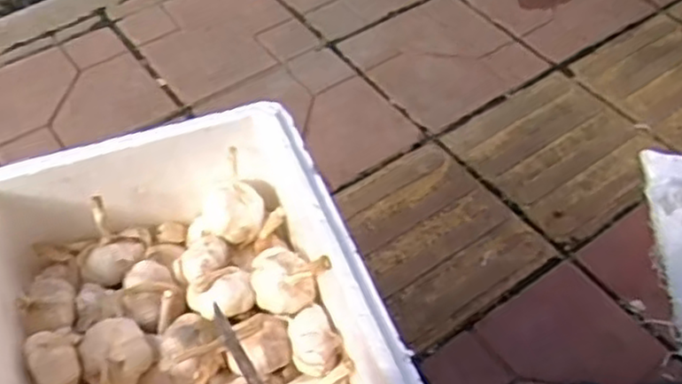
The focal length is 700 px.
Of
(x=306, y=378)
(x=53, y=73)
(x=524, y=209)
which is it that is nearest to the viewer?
(x=306, y=378)

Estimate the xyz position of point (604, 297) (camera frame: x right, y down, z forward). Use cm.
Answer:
(38.3, 15.3, 100.0)

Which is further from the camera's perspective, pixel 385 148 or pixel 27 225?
pixel 385 148

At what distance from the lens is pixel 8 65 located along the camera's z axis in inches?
51.94

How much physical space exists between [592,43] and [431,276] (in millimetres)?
642

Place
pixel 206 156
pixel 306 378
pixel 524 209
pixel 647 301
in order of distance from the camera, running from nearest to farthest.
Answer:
pixel 306 378, pixel 206 156, pixel 647 301, pixel 524 209

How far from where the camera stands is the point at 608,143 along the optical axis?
1199 mm

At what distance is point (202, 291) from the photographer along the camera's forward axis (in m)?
0.583

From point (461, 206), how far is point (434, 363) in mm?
281

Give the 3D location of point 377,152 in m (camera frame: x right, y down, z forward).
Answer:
(0.062, -0.067, 1.171)

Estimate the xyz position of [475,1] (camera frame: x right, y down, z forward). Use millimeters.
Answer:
(285, -404, 1483)

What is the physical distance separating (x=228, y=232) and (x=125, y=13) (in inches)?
36.41

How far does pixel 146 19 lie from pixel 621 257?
0.993m

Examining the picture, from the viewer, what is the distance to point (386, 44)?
136.9 cm

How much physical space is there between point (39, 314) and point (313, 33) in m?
0.926

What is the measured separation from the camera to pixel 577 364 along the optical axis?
0.928 m

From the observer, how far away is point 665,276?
1.023 metres

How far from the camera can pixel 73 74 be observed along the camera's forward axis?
4.279ft

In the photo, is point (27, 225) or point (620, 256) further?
point (620, 256)

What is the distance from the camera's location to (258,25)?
4.562ft

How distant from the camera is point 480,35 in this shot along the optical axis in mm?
1401

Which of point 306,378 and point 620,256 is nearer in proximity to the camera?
point 306,378

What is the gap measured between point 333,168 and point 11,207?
0.614 m
